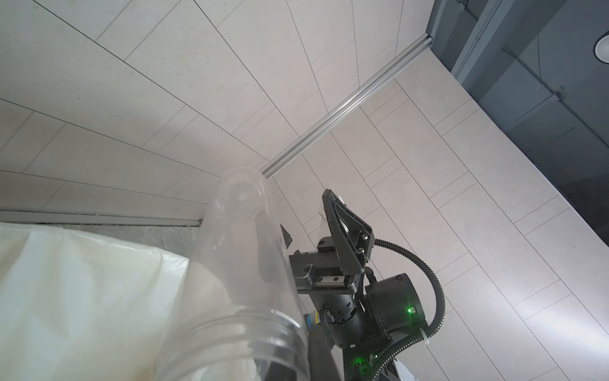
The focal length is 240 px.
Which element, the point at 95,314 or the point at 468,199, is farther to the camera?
the point at 468,199

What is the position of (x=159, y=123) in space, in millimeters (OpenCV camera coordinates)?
(-273, -118, 445)

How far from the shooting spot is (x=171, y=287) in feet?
0.80

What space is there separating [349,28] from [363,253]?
18.82 inches

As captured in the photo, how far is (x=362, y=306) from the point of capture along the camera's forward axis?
0.33 meters

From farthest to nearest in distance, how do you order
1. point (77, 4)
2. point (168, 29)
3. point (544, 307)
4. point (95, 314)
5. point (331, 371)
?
point (544, 307) → point (168, 29) → point (77, 4) → point (95, 314) → point (331, 371)

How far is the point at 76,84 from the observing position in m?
0.33

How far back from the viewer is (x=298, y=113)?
26.15 inches

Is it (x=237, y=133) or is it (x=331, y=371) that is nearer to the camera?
(x=331, y=371)

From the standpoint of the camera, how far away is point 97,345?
0.22 meters

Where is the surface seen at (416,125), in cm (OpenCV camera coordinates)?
(33.9, -18.1, 71.8)

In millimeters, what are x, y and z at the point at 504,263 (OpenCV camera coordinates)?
(522, 180, 613)

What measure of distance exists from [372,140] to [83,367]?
74.9cm

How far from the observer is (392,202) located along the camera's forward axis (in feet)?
2.34

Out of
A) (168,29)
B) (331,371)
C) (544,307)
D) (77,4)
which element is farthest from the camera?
(544,307)

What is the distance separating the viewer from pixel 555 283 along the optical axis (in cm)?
57.7

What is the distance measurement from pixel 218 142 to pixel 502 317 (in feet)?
2.73

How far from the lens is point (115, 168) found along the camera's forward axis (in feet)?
1.53

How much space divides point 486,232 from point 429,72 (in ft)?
1.52

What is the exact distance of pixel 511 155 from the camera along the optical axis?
0.64 meters

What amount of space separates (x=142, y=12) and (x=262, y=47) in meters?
0.19

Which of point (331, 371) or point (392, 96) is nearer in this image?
point (331, 371)

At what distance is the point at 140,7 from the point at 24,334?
1.136 feet
